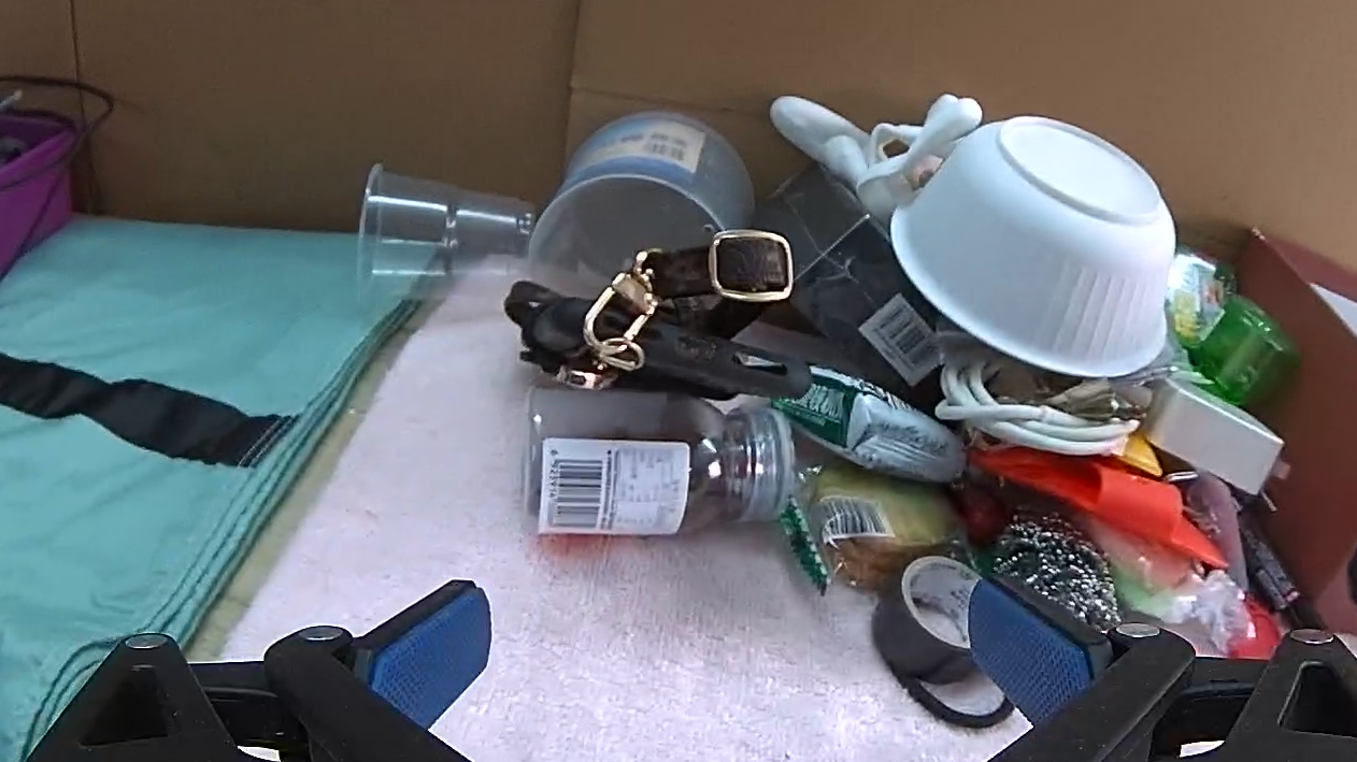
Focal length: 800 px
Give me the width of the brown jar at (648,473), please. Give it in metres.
0.046
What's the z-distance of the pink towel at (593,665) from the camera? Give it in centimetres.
22.6
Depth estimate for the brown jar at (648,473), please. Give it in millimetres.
249
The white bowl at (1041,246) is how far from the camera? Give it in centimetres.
24.4
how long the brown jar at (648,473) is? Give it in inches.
3.5
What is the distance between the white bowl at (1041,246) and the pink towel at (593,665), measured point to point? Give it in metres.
0.192
